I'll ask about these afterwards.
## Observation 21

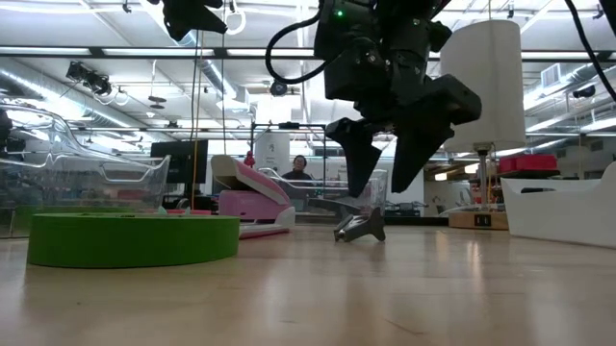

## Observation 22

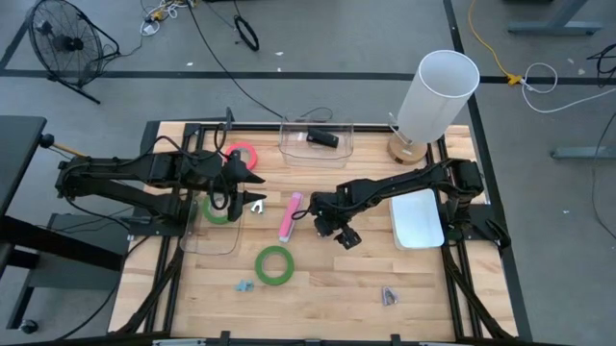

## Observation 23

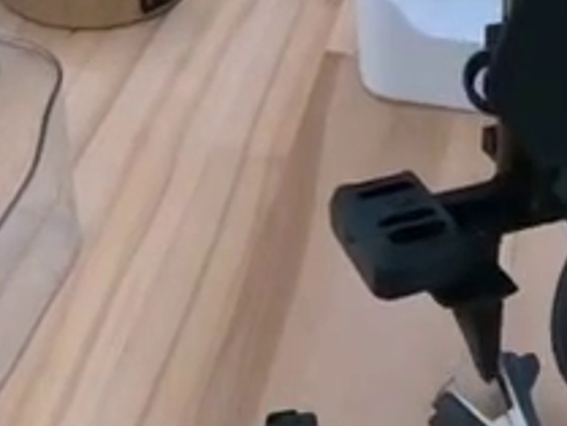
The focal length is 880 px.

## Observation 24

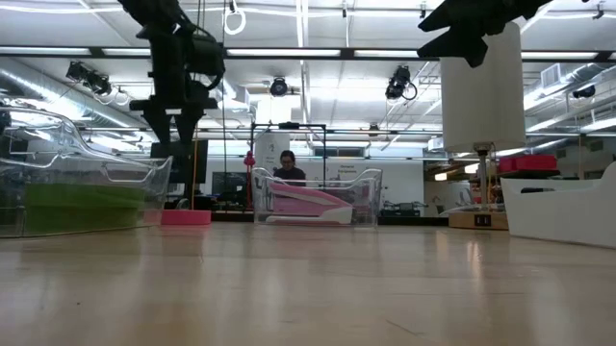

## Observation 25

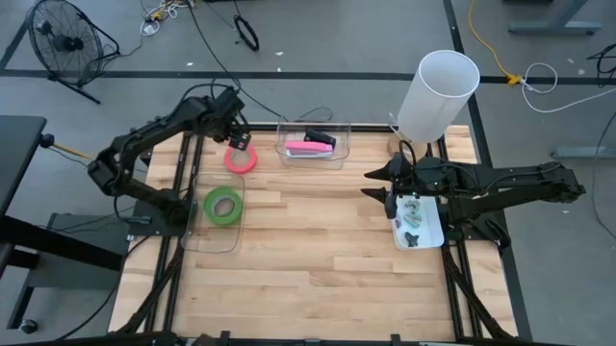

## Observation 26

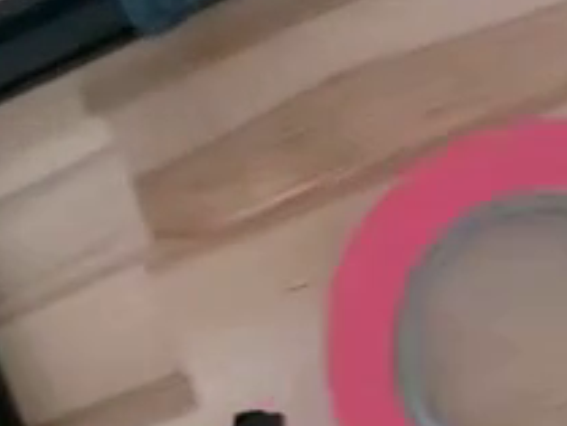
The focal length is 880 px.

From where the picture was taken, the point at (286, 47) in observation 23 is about 61.3 cm away.
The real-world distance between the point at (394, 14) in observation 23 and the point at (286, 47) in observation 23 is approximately 10.6 cm.
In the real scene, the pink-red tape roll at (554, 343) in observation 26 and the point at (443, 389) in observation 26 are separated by 3.5 cm, point to point.
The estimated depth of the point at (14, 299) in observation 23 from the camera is 46.7 cm.
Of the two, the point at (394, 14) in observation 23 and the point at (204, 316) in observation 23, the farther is the point at (394, 14) in observation 23.
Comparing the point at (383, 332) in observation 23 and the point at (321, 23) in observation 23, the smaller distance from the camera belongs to the point at (383, 332) in observation 23.
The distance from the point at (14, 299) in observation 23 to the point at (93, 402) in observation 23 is 7.7 cm.
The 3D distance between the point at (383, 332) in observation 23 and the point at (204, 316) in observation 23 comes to 9.2 cm.
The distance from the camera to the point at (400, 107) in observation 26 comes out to 25.6 cm.
